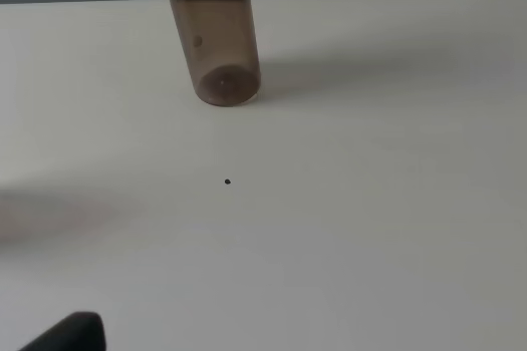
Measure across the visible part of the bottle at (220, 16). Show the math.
Actual size ~ 6.2 cm
Edges: (176, 22), (251, 12)
Apparent size = sqrt((251 - 176)**2 + (22 - 12)**2) = 76 px
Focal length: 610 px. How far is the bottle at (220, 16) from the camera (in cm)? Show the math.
Distance = focal length * actual size / apparent size = 610 * 6.2 / 76 = 49.8 cm
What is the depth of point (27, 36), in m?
0.645
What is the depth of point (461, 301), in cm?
41.5
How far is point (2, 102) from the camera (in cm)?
57.1
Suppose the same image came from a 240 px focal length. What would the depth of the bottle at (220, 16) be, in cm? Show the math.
Distance = focal length * actual size / apparent size = 240 * 6.2 / 76 = 19.6 cm
